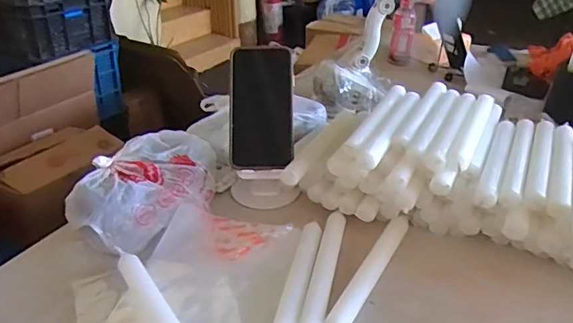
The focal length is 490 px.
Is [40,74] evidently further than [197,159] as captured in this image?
Yes

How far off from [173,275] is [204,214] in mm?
94

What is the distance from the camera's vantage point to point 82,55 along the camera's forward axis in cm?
201.0

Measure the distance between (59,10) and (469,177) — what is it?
1.82 m

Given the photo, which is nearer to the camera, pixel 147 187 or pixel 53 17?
pixel 147 187

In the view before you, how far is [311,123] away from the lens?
0.83 metres

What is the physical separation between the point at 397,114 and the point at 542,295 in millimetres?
265

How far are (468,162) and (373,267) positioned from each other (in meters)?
0.16

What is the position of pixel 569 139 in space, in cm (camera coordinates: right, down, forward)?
(35.2, -2.7, 61.6)

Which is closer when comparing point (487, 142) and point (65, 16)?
point (487, 142)

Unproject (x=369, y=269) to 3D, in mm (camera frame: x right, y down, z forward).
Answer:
(88, 115, 525)

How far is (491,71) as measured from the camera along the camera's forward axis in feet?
3.72

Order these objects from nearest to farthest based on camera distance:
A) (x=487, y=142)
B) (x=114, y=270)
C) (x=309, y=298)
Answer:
(x=309, y=298)
(x=114, y=270)
(x=487, y=142)

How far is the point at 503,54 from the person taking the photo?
4.166 ft

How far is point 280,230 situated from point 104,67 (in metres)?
1.79

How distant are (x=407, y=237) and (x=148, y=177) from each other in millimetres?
326

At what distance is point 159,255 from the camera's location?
1.847 feet

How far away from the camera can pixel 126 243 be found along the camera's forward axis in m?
0.56

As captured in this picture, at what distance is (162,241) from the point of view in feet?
1.89

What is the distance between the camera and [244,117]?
0.64 metres

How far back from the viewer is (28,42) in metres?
2.03

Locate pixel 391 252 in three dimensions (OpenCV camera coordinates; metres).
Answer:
(0.119, 0.103, 0.561)

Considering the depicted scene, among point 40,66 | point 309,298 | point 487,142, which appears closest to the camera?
point 309,298
